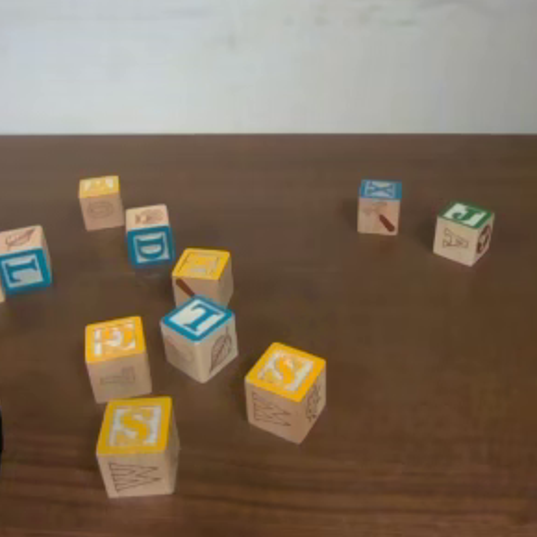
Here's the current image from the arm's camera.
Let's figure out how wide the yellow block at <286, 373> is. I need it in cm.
3.0 centimeters

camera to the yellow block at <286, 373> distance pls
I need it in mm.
293 millimeters

